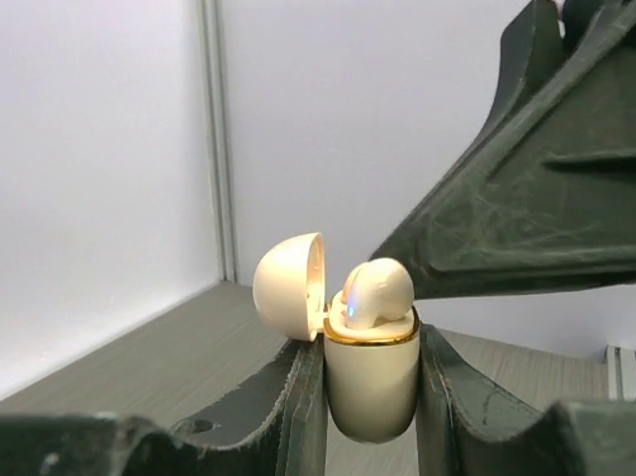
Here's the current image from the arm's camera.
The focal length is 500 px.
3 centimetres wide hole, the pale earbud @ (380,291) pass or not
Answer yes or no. Yes.
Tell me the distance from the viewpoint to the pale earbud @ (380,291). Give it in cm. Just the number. 10.9
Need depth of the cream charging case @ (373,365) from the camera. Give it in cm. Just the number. 10.7
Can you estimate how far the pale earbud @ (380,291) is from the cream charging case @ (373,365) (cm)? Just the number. 1.6
